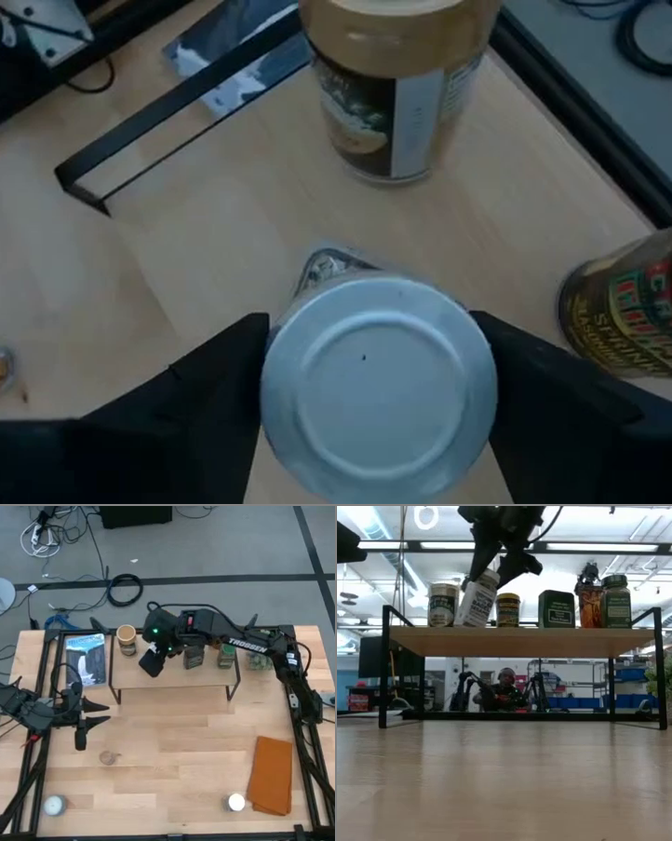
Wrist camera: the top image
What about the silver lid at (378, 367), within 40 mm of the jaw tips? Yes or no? Yes.
